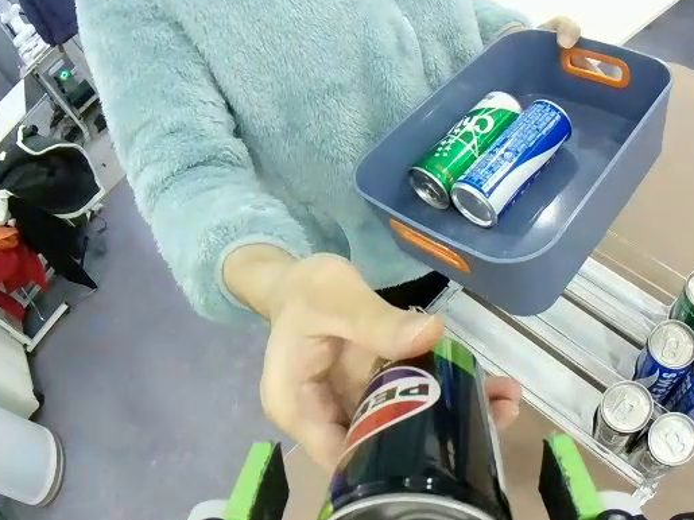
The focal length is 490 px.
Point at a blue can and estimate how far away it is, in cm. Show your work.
Pixel: (510, 165)
Endpoints: (493, 145), (533, 180)
Apparent size = √((533 − 493)² + (180 − 145)²) = 53 px
True size ≈ 4.7 cm
Distance = focal length × true size ÷ apparent size = 490 × 4.7 ÷ 53 = 43.5 cm
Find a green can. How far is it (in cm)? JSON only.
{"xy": [434, 174], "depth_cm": 42.5}
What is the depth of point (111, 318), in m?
2.073
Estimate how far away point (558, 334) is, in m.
0.602
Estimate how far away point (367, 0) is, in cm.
42.3
